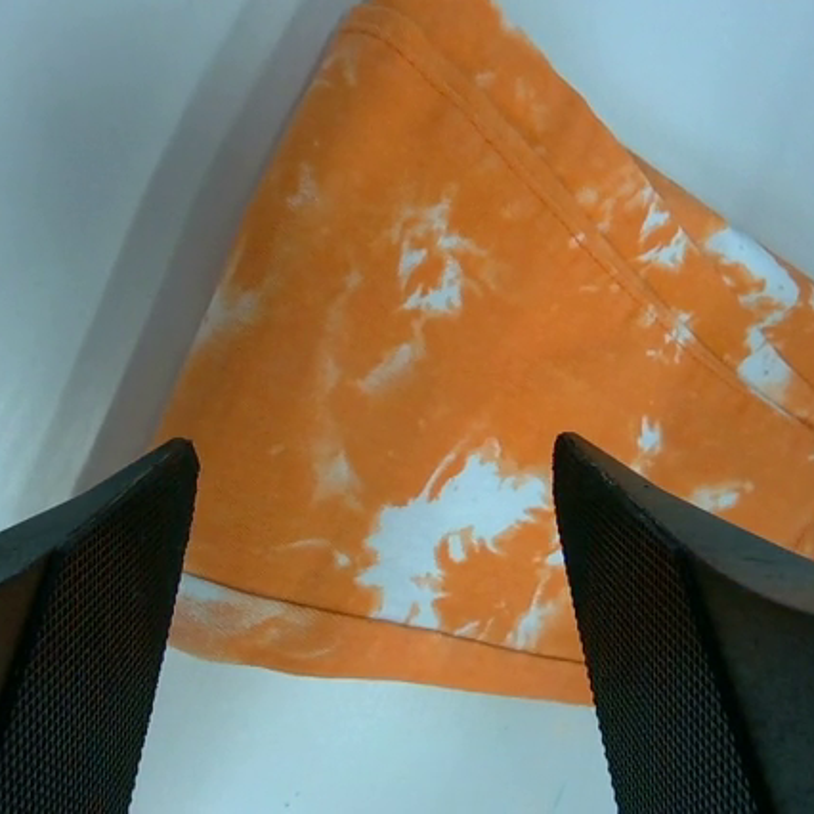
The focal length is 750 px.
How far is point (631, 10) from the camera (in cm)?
26.9
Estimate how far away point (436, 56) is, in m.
0.20
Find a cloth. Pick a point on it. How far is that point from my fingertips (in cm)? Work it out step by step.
Where the fingertips would meet: at (367, 451), depth ≈ 14.9 cm
Cloth: at (465, 279), depth ≈ 22.6 cm
Ahead = object depth - fingertip depth = 22.6 - 14.9 = 7.7 cm
Right of the fingertips ≈ 2.9 cm
Down from the fingertips ≈ -4.2 cm
Straight-line distance = √(ahead² + right² + down²) = √(7.7² + 2.9² + (-4.2)²) = 9.2 cm
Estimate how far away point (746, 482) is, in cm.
31.0
